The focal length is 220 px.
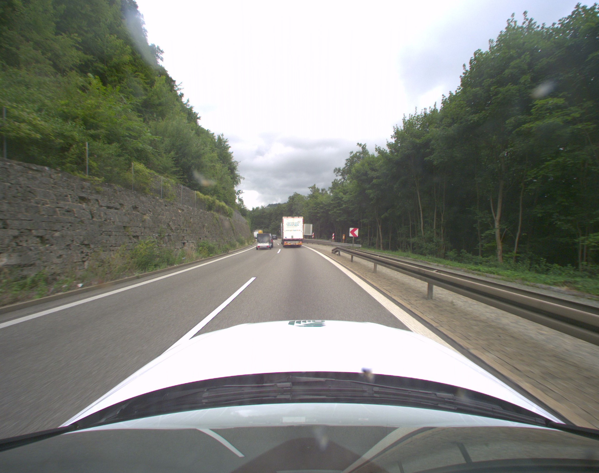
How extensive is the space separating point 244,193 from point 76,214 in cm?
7322

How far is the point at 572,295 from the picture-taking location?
782 cm

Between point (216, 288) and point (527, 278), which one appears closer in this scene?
point (216, 288)

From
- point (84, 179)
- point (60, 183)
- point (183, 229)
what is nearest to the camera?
point (60, 183)

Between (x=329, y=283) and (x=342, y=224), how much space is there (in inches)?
2023

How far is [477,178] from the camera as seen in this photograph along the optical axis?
1466cm

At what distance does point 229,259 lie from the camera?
15536 mm

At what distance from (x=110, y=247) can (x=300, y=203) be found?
57.0 m

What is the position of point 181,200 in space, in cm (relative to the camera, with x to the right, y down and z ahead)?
(-922, -256, 1691)

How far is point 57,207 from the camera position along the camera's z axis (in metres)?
7.29

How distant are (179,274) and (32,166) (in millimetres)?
5476

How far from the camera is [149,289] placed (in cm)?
676

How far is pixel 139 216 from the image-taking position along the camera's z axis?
11020mm

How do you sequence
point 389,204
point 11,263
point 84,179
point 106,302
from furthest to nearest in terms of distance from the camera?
1. point 389,204
2. point 84,179
3. point 11,263
4. point 106,302

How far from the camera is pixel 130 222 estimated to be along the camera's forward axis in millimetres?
10343

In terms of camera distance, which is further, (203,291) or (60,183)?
(60,183)

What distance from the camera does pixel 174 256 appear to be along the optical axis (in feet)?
41.5

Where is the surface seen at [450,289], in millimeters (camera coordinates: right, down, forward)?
(2915, 1058, 4465)

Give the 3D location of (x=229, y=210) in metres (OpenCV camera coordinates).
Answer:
(-9.80, -3.22, 29.65)

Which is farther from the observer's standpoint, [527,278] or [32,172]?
[527,278]

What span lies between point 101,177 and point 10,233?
17.3 feet

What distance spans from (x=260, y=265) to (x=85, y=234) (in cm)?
679

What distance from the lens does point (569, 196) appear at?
1113 centimetres
